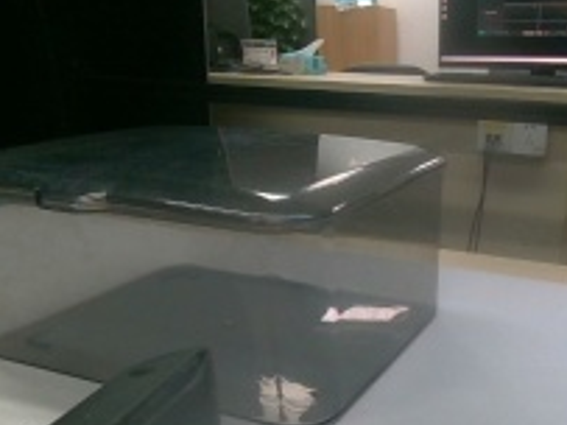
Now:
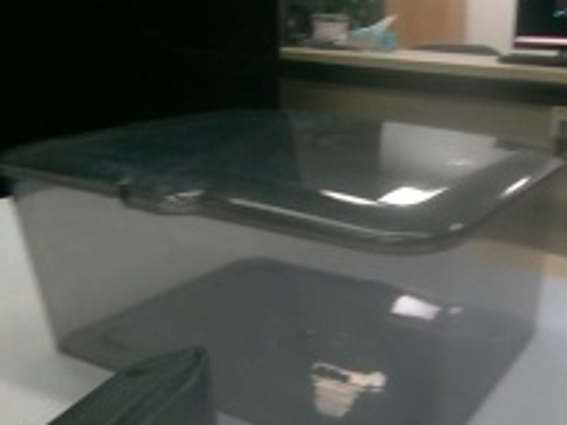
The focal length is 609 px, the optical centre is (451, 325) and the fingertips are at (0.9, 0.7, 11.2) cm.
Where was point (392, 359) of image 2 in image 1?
[300, 339]
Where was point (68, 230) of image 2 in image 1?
out of view
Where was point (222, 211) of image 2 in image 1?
[130, 207]
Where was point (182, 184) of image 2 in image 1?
[93, 185]
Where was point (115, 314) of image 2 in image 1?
[42, 319]
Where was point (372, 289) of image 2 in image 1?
[290, 287]
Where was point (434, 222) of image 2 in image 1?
[319, 205]
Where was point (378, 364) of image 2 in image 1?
[287, 344]
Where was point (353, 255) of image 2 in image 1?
[243, 239]
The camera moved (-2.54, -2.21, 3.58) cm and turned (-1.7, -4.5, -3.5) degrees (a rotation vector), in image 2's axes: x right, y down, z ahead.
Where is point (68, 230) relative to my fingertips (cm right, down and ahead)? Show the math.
Match in image 1: out of view, so can't triangulate
Estimated depth ~ 26.9 cm
Right of the camera ~ -17.1 cm
Down from the camera ~ -4.2 cm
From the fingertips = (right, down, depth) - fingertips = (-17.1, -4.2, 26.9) - (0.9, 0.7, 11.2) = (-18.0, -4.9, 15.7) cm
Between the fingers? no
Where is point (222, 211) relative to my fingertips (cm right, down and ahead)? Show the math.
Match in image 1: (130, 207)
Lens distortion: small
Corrected for the turn = (130, 207) rotated by (1.7, 4.5, 3.5) degrees = (195, 175)
Parallax in y = 175 - 211 = -36 px
Pixels from centre = 175 - 325 = -150 px
Depth = (focal length * move down - pixels from centre * move ahead) / parallax = (609 * (-2.21) - (-150) * 3.58) / (-36) = (-1345.89 - (-537)) / (-36) = -808.89 / (-36) = 22.5 cm
Right of the camera = (x - centre x) * depth / focal length = (222 - 451) * 22.5 / 609 = -8.5 cm
Down from the camera = (y - centre y) * depth / focal length = (211 - 325) * 22.5 / 609 = -4.2 cm
From the fingertips = (right, down, depth) - fingertips = (-8.5, -4.2, 22.5) - (0.9, 0.7, 11.2) = (-9.4, -4.9, 11.3) cm
Between the fingers? no
